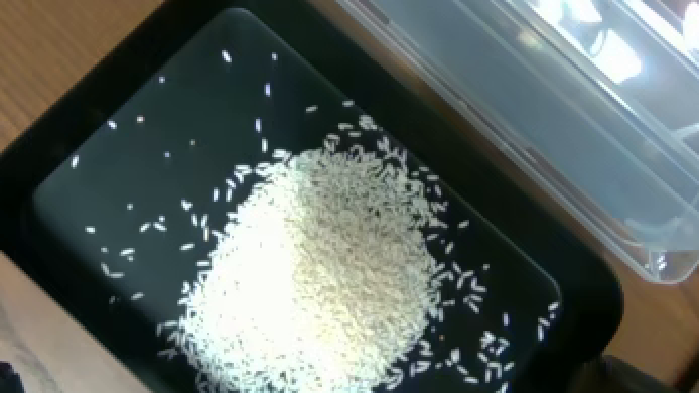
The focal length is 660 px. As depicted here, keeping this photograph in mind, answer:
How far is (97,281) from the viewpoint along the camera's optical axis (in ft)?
1.042

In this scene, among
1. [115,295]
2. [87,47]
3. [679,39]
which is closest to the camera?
[115,295]

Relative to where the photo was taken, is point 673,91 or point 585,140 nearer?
point 585,140

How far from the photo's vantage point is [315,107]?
1.168ft

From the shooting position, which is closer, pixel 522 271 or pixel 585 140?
pixel 585 140

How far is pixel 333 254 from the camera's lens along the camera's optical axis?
0.343m

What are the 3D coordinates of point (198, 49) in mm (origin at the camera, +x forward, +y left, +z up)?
(348, 83, 80)

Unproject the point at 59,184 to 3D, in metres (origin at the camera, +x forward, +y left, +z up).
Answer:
(0.321, 0.148, 0.006)

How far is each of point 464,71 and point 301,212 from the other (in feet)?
0.385

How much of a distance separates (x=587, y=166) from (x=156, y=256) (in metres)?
0.225

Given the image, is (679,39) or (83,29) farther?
(679,39)

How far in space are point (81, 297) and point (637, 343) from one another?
0.968ft

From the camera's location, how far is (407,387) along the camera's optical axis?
340mm

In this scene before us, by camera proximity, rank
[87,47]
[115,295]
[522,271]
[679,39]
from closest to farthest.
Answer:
[115,295] < [87,47] < [522,271] < [679,39]

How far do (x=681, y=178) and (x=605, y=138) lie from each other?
0.120 feet

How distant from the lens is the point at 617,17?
40.2cm

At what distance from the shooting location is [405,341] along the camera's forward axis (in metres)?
0.344

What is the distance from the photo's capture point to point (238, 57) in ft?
1.155

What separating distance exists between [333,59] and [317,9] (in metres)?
0.029

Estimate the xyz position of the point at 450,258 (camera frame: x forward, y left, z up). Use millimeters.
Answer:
(357, -53, -33)

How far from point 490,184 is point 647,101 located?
0.118m

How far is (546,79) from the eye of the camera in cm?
30.6

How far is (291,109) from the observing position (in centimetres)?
35.3
